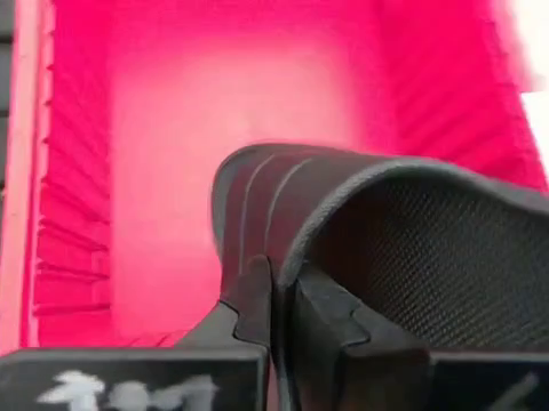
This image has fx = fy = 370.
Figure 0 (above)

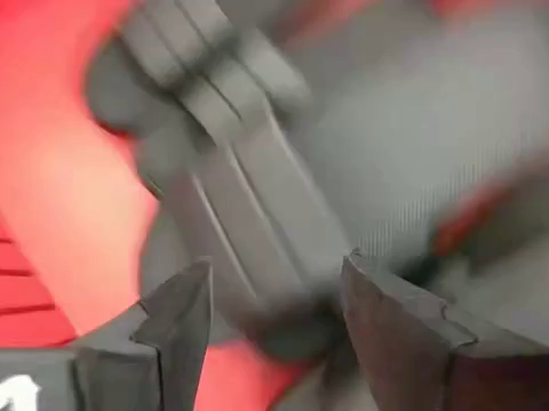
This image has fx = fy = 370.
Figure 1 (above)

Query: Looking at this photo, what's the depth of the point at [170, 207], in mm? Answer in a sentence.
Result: The camera sees the point at [170, 207] at a depth of 218 mm.
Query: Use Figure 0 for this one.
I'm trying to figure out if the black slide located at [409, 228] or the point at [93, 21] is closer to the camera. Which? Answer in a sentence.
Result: Checking the black slide located at [409, 228] against the point at [93, 21], the one with less depth is the black slide located at [409, 228].
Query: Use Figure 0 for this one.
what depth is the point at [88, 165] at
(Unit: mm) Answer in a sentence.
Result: Along the camera's viewing axis, the point at [88, 165] is 373 mm out.
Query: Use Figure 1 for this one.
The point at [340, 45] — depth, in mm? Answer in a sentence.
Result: The point at [340, 45] has a depth from the camera of 292 mm.
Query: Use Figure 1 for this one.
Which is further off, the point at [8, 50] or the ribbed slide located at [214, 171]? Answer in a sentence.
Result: From the camera's viewpoint, the farther of the point at [8, 50] and the ribbed slide located at [214, 171] is the point at [8, 50].
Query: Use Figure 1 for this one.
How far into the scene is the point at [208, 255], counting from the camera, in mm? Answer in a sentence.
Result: From where the picture was taken, the point at [208, 255] is about 205 mm away.
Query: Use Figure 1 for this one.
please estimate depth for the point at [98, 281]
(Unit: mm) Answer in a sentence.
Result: The point at [98, 281] sits 274 mm from the camera.
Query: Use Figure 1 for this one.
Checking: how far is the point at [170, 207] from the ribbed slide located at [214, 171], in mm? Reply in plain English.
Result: Straight-line distance, the point at [170, 207] to the ribbed slide located at [214, 171]: 39 mm.
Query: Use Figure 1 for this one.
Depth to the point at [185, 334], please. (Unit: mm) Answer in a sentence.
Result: The distance from the camera to the point at [185, 334] is 71 mm.
